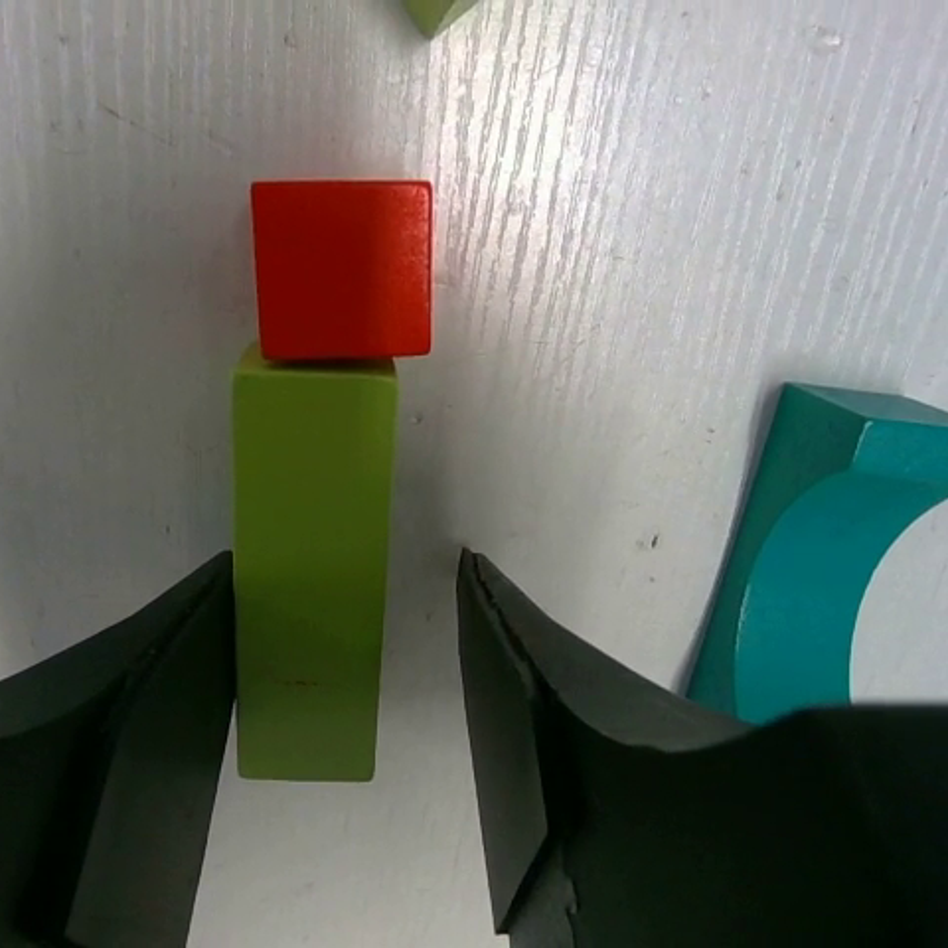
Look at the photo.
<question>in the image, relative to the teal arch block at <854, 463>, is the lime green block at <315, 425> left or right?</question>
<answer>left</answer>
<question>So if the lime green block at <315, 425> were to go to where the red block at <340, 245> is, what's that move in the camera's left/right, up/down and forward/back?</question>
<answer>right by 0.4 cm, up by 2.5 cm, back by 0.6 cm</answer>
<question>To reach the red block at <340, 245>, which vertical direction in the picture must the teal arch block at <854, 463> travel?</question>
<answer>up</answer>
